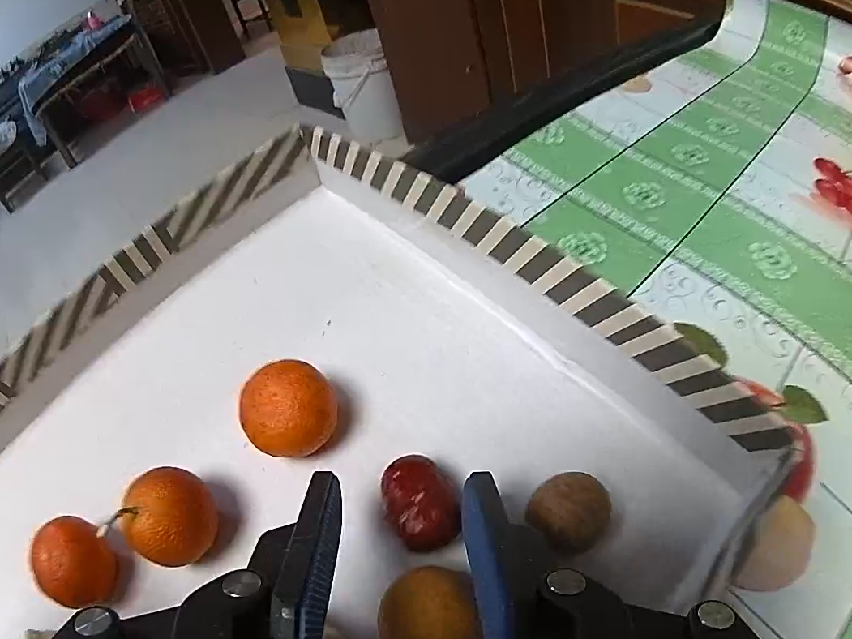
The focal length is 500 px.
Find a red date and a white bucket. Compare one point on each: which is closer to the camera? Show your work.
Red date: at (422, 508), depth ≈ 12.8 cm
White bucket: at (355, 66), depth ≈ 151.3 cm
Compare the depths: 12.8 < 151.3
Closer to the camera: red date
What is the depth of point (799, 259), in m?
0.163
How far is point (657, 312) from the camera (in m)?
0.168
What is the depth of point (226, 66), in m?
2.995
